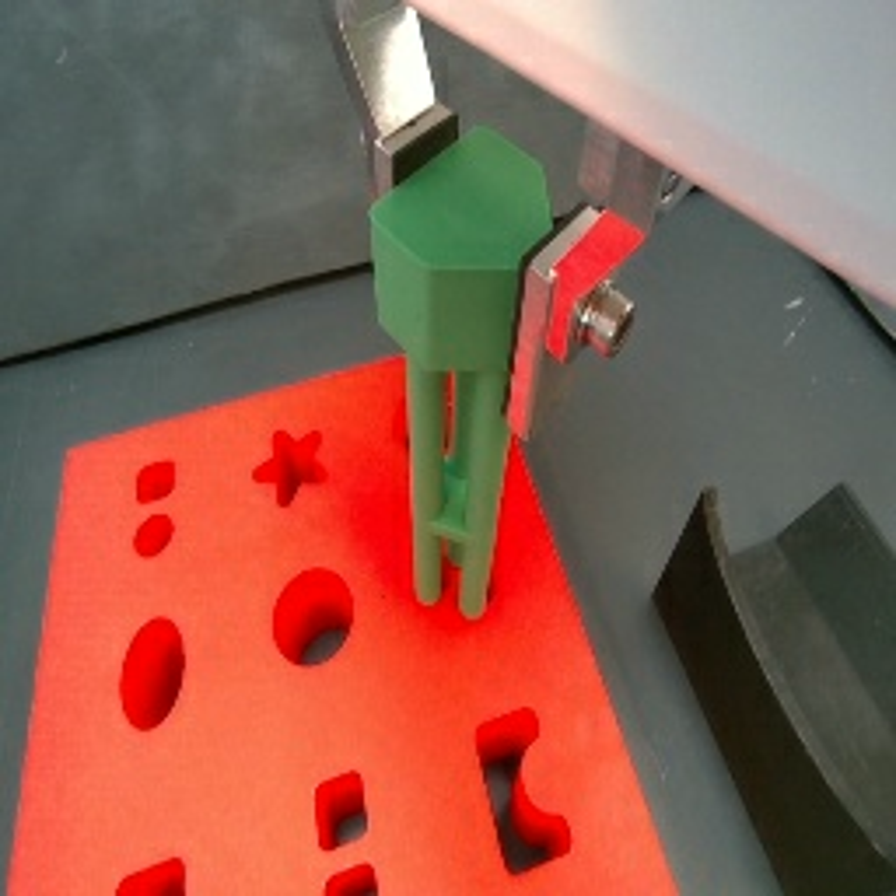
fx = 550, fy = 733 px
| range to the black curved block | 10.8 inches |
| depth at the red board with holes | 8.9 inches |
